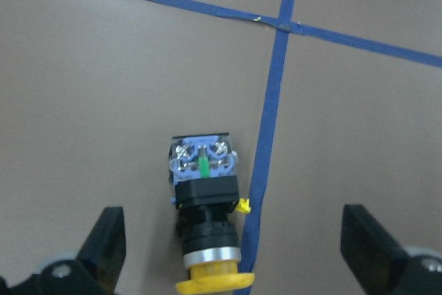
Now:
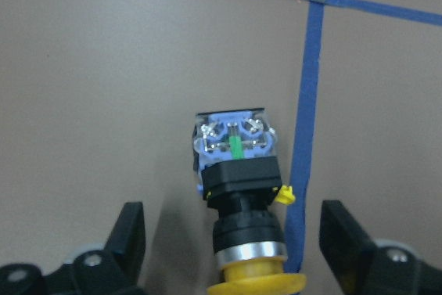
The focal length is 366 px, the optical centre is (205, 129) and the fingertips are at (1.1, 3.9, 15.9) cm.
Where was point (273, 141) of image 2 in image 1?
[234, 162]
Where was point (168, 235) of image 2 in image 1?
[145, 237]
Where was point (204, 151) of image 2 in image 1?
[177, 170]
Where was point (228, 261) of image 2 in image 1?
[193, 262]
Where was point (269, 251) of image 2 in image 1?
[226, 255]
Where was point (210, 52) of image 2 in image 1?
[187, 75]
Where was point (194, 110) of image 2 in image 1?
[171, 130]
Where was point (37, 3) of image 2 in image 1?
[33, 22]
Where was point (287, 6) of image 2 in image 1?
[256, 33]
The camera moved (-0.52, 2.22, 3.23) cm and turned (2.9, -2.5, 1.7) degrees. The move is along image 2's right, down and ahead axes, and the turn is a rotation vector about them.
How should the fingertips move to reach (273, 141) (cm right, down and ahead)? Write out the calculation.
In image 1: (234, 162)
Lens distortion: small
Corrected for the turn = (234, 162) rotated by (-2.9, 2.5, -1.7) degrees = (252, 180)
Parallax in y = 180 − 141 = 39 px
Pixels from centre = 180 − 129 = 51 px
Depth = (focal length × move down − pixels from centre × move ahead) / parallax = (366 × 2.22 − 51 × 3.23) / 39 = (812.52 − 164.73) / 39 = 647.79 / 39 = 16.6 cm
Right of the camera = (x − centre x) × depth / focal length = (273 − 205) × 16.6 / 366 = 3.1 cm
Down from the camera = (y − centre y) × depth / focal length = (141 − 129) × 16.6 / 366 = 0.5 cm
From the fingertips = (right, down, depth) − fingertips = (3.1, 0.5, 16.6) − (1.1, 3.9, 15.9) = (2.0, -3.4, 0.7) cm
Between the fingers? no
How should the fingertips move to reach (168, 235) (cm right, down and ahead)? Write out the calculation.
In image 1: (145, 237)
Lens distortion: small
Corrected for the turn = (145, 237) rotated by (-2.9, 2.5, -1.7) degrees = (164, 258)
Parallax in y = 258 − 235 = 23 px
Pixels from centre = 258 − 129 = 129 px
Depth = (focal length × move down − pixels from centre × move ahead) / parallax = (366 × 2.22 − 129 × 3.23) / 23 = (812.52 − 416.67) / 23 = 395.85 / 23 = 17.2 cm
Right of the camera = (x − centre x) × depth / focal length = (168 − 205) × 17.2 / 366 = -1.7 cm
Down from the camera = (y − centre y) × depth / focal length = (235 − 129) × 17.2 / 366 = 5.0 cm
From the fingertips = (right, down, depth) − fingertips = (-1.7, 5.0, 17.2) − (1.1, 3.9, 15.9) = (-2.8, 1.1, 1.3) cm
Between the fingers? maybe
